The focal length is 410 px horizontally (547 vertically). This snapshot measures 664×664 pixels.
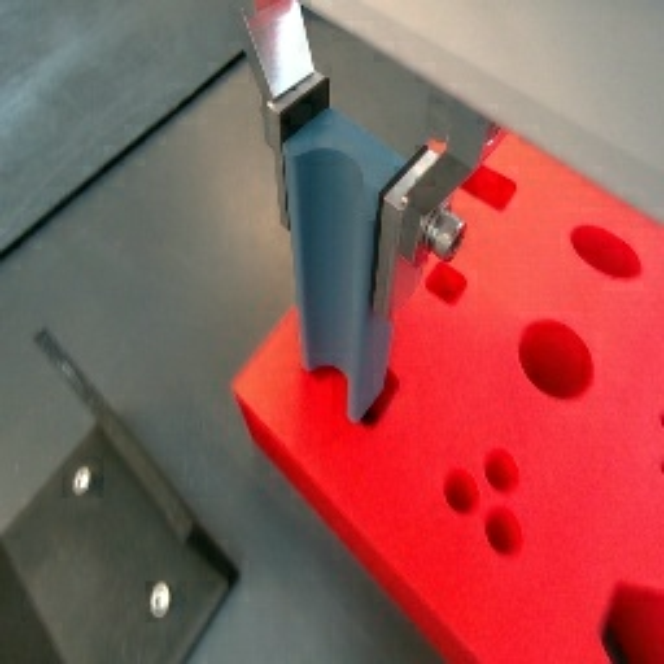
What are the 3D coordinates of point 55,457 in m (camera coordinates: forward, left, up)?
(0.253, 0.170, -0.060)

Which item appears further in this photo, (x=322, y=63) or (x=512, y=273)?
(x=322, y=63)

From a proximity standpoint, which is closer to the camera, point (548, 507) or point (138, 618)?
point (548, 507)

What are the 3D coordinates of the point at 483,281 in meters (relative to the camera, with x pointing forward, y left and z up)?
(0.224, -0.088, 0.021)

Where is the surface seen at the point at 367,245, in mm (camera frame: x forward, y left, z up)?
(124, -13, 20)

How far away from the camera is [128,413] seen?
0.262 meters

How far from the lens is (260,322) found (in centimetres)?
28.6

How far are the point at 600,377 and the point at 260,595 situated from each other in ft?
0.618

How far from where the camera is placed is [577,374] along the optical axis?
0.209 m

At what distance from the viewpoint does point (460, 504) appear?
18.7cm

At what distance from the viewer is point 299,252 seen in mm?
157

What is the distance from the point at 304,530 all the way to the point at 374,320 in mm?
114

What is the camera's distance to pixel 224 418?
0.838 ft

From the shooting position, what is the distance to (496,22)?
6.5 cm

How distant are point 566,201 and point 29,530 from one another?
0.346m

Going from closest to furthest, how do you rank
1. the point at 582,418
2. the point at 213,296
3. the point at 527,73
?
the point at 527,73 → the point at 582,418 → the point at 213,296

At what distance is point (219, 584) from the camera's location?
8.19 inches

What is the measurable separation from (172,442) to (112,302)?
0.359 feet

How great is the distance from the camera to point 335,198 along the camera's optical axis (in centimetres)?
14.0

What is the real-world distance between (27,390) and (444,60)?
1.028ft

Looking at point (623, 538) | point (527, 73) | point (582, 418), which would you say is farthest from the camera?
point (582, 418)

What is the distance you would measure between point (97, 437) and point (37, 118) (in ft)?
0.774
